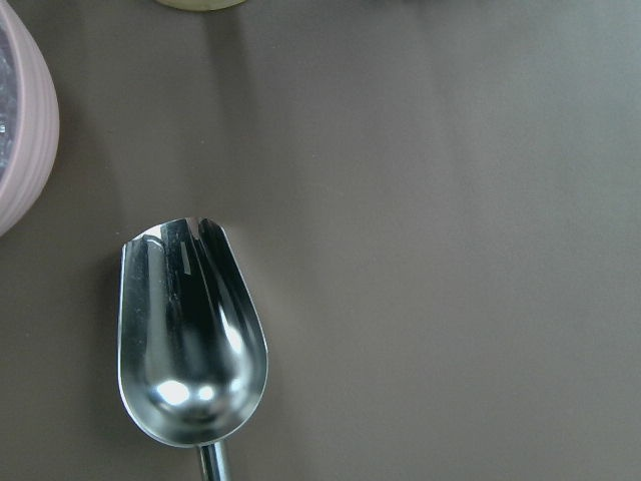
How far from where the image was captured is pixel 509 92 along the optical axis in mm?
330

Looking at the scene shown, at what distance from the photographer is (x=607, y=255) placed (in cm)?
33.3

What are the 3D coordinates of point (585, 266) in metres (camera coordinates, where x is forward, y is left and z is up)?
(0.334, -0.190, -0.019)

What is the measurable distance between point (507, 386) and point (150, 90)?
1.093 feet

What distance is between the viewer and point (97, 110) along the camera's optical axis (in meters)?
0.33

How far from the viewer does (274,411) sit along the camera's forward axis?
337mm

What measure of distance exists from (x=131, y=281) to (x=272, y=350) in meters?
0.11

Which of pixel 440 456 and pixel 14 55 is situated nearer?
pixel 14 55

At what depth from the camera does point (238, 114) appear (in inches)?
13.00

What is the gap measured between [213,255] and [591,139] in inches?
11.03

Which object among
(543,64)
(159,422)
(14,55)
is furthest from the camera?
(543,64)

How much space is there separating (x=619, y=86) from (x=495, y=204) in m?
0.12

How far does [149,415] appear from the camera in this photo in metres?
0.30

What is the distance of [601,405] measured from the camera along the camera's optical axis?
1.106 ft

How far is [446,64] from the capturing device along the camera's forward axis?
0.33 m

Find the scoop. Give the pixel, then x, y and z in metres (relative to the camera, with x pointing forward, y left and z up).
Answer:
(190, 340), at (0.315, 0.089, -0.069)

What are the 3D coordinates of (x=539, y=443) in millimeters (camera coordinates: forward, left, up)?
(338, -159, -149)
